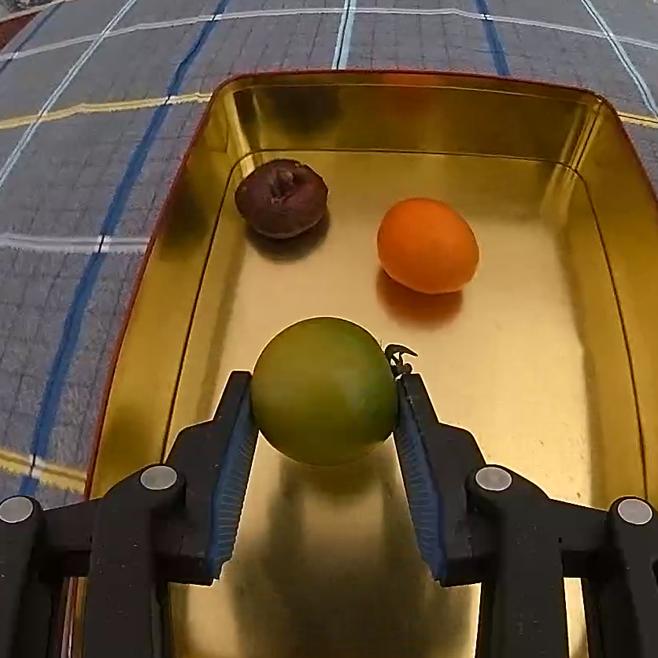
Question: If the gripper ignored the item closer to the image's bottom edge, which of the green fruit at <322, 386> or the dark brown fruit at <282, 197> would it pick?
A) the dark brown fruit
B) the green fruit
Answer: A

Question: If this photo were rotated 90 degrees counterclockwise, would the green fruit at <322, 386> be above or below the orange at <427, 247>?
A) below
B) above
Answer: A

Question: In a frame centered on the orange at <427, 247> with image x pointing right, is the x coordinate of the dark brown fruit at <282, 197> negative or positive?
A) negative
B) positive
Answer: A

Question: Relative to the orange at <427, 247>, does the green fruit at <322, 386> belong to the foreground or the background of the shot?
A) the foreground
B) the background
Answer: A

